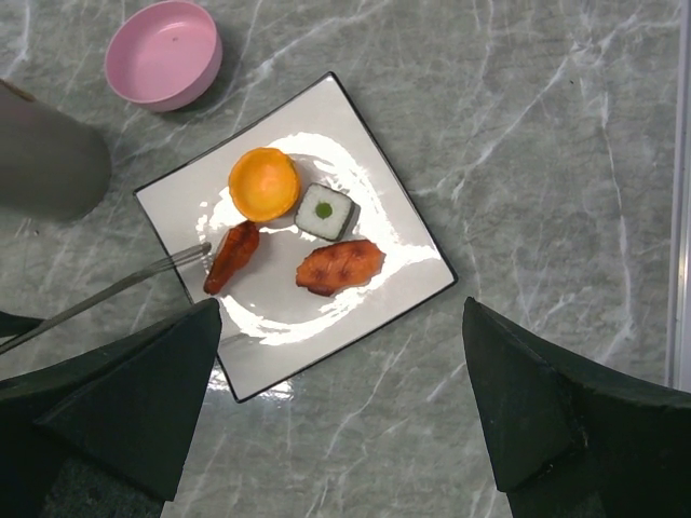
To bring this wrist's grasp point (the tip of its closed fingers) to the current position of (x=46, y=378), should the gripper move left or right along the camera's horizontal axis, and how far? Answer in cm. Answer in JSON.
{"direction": "left", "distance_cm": 5.3}

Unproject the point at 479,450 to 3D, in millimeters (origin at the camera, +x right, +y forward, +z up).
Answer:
(107, 359, -165)

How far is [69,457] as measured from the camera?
72 millimetres

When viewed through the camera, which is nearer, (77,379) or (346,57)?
(77,379)

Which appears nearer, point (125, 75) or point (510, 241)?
point (510, 241)

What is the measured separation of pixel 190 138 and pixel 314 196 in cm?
15.0

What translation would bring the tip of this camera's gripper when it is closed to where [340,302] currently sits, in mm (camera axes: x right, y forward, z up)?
(-6, 217, -21)

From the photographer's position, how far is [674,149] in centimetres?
35.8

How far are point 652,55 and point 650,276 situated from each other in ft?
0.633

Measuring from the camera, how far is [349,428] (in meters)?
0.372

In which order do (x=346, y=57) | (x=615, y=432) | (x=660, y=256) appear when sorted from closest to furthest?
(x=615, y=432) → (x=660, y=256) → (x=346, y=57)

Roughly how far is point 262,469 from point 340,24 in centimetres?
41.9

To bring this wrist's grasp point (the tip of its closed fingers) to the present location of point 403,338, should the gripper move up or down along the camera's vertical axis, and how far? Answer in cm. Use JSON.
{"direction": "down", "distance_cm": 5.3}

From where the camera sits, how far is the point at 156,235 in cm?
38.5

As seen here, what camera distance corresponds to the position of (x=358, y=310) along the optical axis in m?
0.363

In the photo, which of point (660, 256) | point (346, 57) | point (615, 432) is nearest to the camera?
point (615, 432)

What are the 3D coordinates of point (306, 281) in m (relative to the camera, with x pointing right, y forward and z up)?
(-0.041, 0.363, -0.021)

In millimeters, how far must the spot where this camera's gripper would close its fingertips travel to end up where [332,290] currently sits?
212

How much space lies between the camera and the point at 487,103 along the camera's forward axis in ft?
1.243

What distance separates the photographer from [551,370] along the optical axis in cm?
8.4

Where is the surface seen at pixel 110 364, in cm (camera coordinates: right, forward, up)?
(-5.1, 8.8, -2.3)

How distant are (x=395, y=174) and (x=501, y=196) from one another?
0.095 meters

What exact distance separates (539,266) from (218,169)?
297 mm

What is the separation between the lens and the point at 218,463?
38.4 cm

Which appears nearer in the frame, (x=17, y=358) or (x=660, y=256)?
(x=660, y=256)

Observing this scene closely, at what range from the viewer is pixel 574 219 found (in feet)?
1.191

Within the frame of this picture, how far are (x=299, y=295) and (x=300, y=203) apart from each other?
0.081 m
